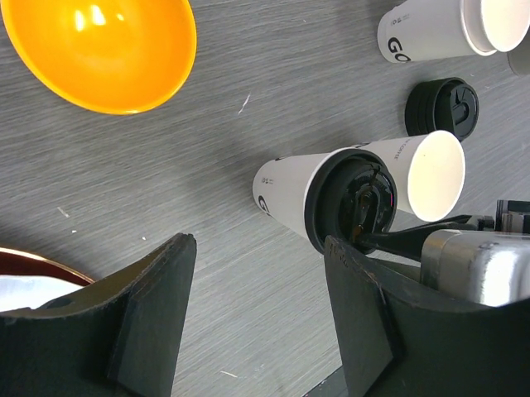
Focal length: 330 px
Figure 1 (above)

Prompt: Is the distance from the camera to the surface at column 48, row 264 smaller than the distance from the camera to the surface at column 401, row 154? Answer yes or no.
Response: yes

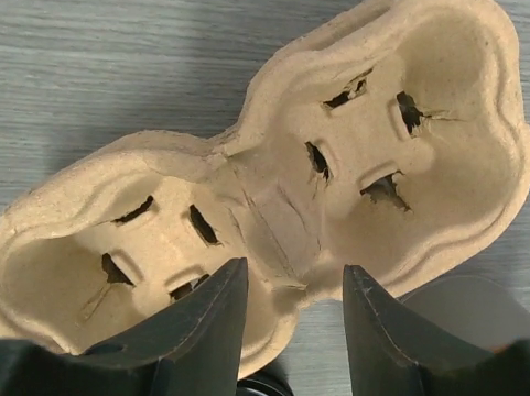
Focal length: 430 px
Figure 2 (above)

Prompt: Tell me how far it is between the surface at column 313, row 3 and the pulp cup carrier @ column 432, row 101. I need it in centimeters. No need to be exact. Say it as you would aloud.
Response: seven centimetres

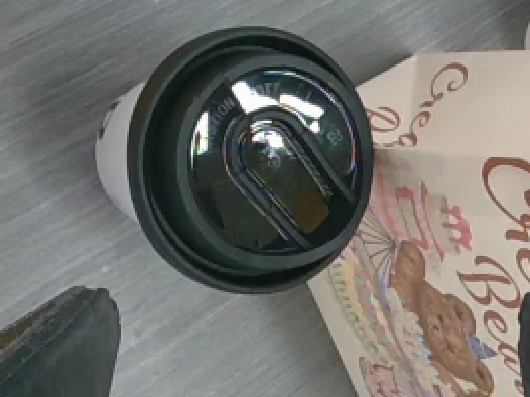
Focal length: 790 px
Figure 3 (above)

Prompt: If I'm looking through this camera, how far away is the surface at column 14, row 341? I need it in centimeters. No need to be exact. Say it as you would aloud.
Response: eleven centimetres

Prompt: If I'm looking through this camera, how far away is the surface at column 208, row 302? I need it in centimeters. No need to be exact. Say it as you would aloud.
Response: thirty-eight centimetres

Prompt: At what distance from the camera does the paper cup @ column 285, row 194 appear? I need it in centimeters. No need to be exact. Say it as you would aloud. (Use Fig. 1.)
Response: twenty-six centimetres

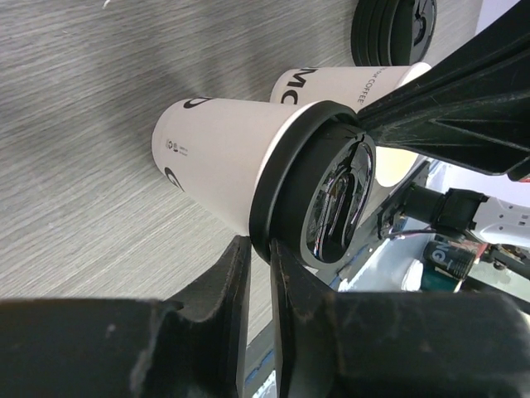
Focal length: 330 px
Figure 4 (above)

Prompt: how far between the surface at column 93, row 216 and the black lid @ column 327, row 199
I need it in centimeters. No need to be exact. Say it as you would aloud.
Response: fourteen centimetres

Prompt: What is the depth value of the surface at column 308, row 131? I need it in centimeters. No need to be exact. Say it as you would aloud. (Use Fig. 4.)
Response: fourteen centimetres

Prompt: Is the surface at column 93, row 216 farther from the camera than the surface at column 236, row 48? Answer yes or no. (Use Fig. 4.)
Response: no

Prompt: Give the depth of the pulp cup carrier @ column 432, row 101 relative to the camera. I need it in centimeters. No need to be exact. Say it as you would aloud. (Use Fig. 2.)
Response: eighteen centimetres

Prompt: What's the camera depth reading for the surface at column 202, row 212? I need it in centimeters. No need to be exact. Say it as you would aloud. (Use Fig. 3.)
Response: twenty-five centimetres

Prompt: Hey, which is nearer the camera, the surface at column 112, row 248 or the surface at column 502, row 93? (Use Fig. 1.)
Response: the surface at column 112, row 248

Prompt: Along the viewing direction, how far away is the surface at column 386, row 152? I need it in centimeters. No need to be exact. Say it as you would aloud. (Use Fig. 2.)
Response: nineteen centimetres

